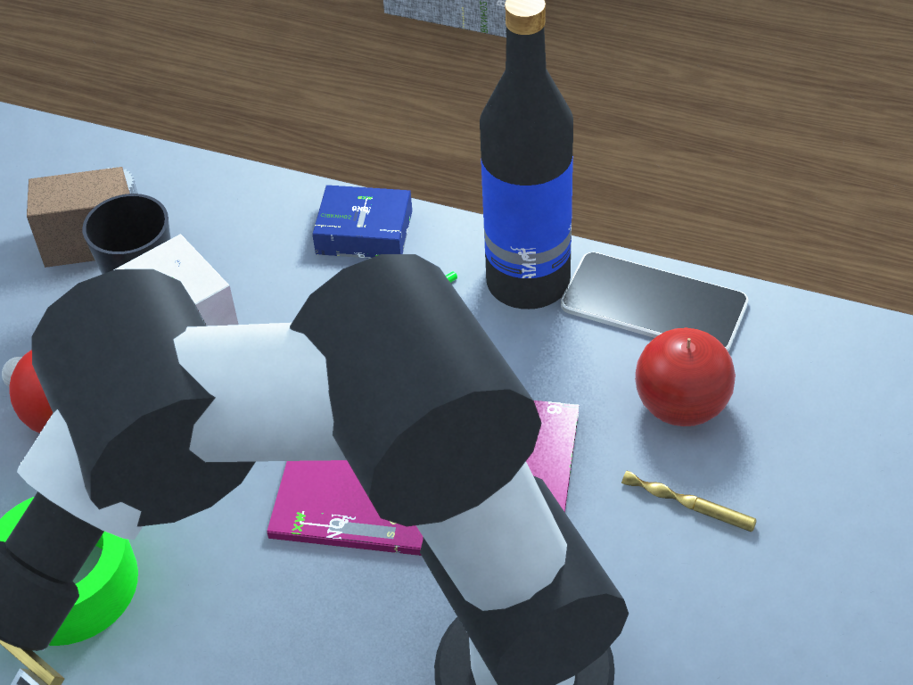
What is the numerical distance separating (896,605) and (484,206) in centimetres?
46.2

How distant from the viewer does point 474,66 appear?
9.152ft

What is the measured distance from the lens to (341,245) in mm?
1394

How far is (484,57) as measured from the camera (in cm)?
280.5

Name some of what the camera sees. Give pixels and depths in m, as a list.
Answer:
- bottle (527, 170): 1.227 m
- phone (651, 299): 1.344 m

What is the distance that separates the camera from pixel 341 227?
1391 mm

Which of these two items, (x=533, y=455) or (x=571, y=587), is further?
(x=533, y=455)

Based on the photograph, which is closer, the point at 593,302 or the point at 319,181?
the point at 593,302

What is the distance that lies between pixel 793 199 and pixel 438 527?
5.894 ft

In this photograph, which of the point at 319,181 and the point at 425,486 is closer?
the point at 425,486

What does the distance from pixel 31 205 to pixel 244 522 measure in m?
0.373

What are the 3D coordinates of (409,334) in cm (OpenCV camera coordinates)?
(-2.3, -0.4, 76.4)

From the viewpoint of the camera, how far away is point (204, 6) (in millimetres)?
2942

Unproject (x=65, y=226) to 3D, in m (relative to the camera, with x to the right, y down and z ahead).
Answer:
(-0.353, -0.104, 1.378)

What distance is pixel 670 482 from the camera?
122.5cm

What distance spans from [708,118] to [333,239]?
1.426 m

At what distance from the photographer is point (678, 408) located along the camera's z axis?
3.994 ft

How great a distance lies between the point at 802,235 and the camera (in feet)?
8.120
